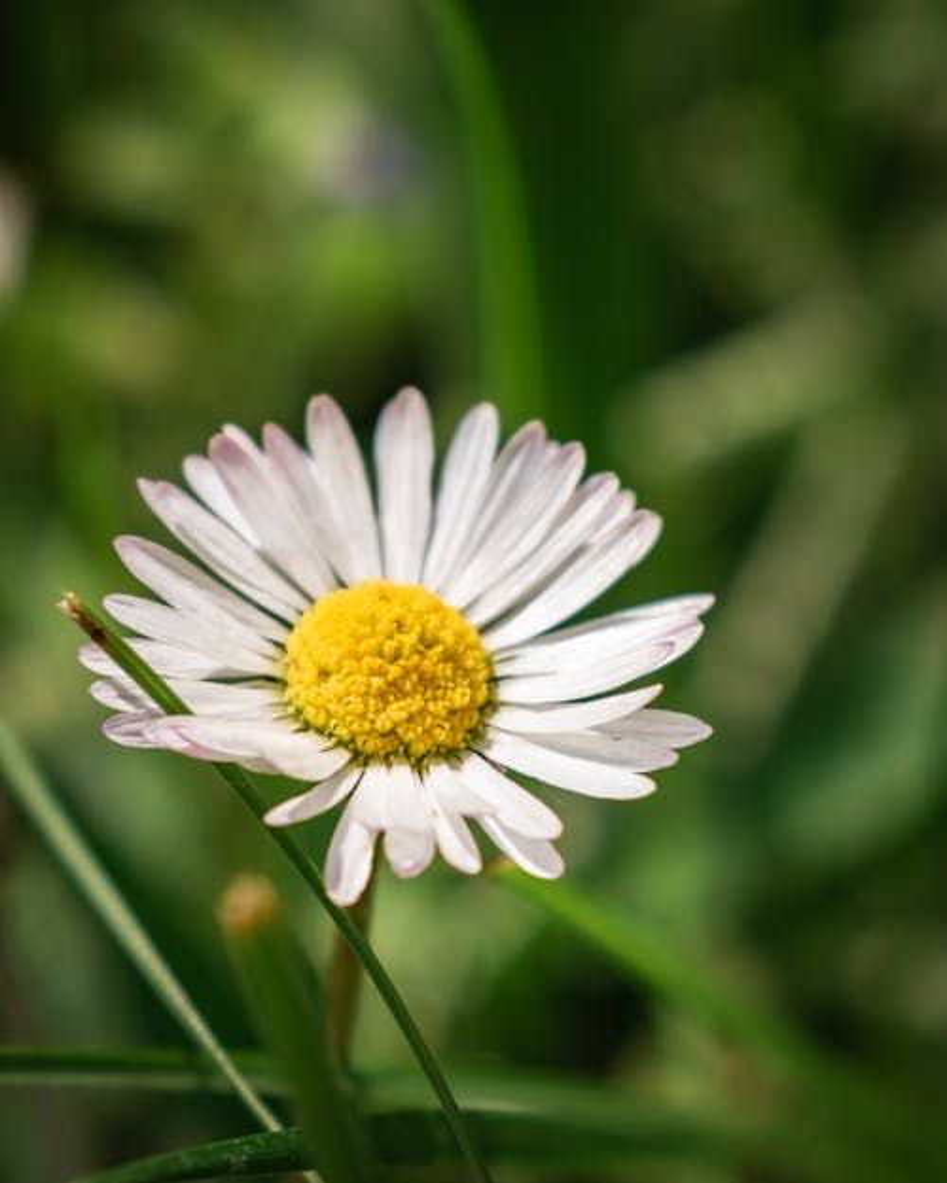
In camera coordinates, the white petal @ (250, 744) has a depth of 78 millimeters.
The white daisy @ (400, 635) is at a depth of 88 millimeters.
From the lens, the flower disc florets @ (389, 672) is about 86 millimeters away.
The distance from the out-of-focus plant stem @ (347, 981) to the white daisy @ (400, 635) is 14 millimeters.
